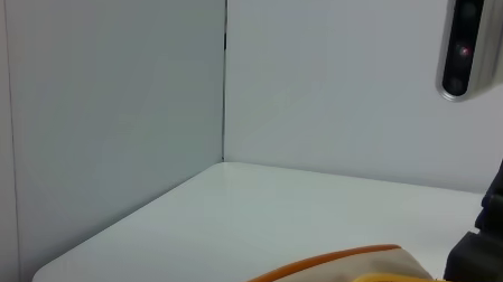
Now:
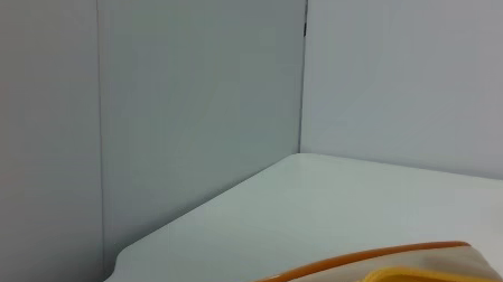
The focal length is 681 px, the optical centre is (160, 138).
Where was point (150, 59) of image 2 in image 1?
[66, 71]
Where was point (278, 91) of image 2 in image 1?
[200, 101]
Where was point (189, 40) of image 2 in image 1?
[107, 52]
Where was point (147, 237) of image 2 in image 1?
[67, 254]
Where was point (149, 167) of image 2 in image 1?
[67, 182]
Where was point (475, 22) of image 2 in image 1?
[386, 32]
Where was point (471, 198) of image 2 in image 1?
[386, 203]
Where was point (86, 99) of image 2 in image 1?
out of view
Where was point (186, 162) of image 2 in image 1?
[107, 176]
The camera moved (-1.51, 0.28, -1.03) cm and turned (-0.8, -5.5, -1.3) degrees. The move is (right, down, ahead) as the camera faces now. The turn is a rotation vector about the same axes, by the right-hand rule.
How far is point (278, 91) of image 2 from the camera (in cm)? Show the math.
Same point in image 1: (200, 101)
Lens distortion: small
Corrected for the turn = (200, 101) rotated by (0.8, 5.5, 1.3) degrees = (267, 93)
Disparity in x = 267 - 278 = -11 px
Pixels from centre = 267 - 160 = 107 px
Depth = (focal length * move right - pixels from centre * move ahead) / disparity = (681 * (-1.51) - 107 * (-1.03)) / (-11) = (-1028.31 - (-110.21)) / (-11) = -918.1 / (-11) = 83.5 cm
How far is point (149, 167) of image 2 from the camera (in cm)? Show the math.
Same point in image 1: (67, 182)
Lens distortion: small
Corrected for the turn = (67, 182) rotated by (0.8, 5.5, 1.3) degrees = (132, 171)
Disparity in x = 132 - 149 = -17 px
Pixels from centre = 132 - 160 = -28 px
Depth = (focal length * move right - pixels from centre * move ahead) / disparity = (681 * (-1.51) - (-28) * (-1.03)) / (-17) = (-1028.31 - 28.84) / (-17) = -1057.15 / (-17) = 62.2 cm
